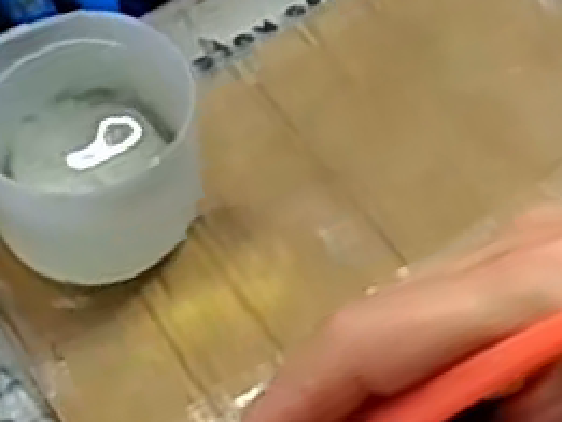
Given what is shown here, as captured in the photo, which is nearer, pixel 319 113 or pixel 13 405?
pixel 13 405

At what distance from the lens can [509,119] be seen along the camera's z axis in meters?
0.579

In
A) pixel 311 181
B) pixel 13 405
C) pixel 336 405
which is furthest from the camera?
pixel 311 181

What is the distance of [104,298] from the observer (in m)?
0.533

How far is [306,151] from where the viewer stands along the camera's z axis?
57.3 centimetres

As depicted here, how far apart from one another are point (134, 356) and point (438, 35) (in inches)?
8.47

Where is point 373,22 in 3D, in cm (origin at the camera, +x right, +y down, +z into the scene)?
(4.5, -9.2, 60.1)

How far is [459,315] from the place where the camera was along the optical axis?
25.6cm

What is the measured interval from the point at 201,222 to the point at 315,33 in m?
0.115

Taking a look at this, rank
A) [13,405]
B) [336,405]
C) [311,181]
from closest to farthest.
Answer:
[336,405] < [13,405] < [311,181]

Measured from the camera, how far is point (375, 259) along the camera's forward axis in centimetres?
54.0

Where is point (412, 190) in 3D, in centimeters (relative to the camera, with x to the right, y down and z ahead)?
(5.9, -0.9, 56.5)

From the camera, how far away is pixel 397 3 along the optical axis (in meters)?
0.605

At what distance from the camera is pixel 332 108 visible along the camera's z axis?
58.2 cm

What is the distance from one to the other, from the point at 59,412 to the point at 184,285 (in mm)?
78

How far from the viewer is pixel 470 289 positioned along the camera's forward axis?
0.845 feet

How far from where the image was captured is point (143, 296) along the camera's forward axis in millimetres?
535

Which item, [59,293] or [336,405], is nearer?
[336,405]

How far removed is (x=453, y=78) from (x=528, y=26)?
0.152 feet

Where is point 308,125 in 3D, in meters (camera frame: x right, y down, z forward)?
(0.013, -0.040, 0.578)

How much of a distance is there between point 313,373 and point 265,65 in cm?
33.7
